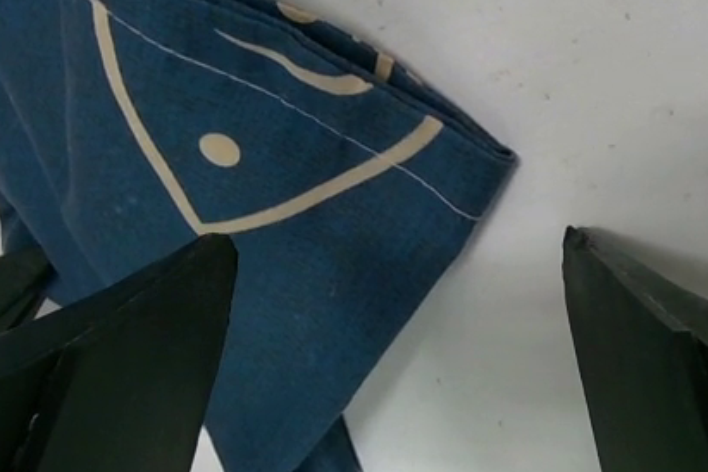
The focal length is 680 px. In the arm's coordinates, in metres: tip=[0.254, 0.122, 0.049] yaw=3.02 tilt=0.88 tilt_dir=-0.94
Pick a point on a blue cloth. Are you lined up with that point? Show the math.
Blue cloth: at (145, 100)
Going straight down, the gripper lands at: (460, 215)
Offset right in the image ≈ -0.078 m
Offset up in the image ≈ 0.026 m
Image right, in the arm's axes = (cos(yaw), sin(yaw)) = (cos(3.02), sin(3.02)) = (-0.993, 0.121)
Image up, in the arm's axes = (-sin(yaw), cos(yaw)) = (-0.121, -0.993)
Move = offset right * image right + offset up * image up = -0.078 * (-0.993, 0.121) + 0.026 * (-0.121, -0.993) = (0.074, -0.035) m
Goal = tip + move = (0.254, 0.122) + (0.074, -0.035) = (0.328, 0.087) m
Distance to move = sqrt(0.074^2 + (-0.035)^2) = 0.082 m
Lined up (within 0.02 m)? 0.082 >= 0.02, so no
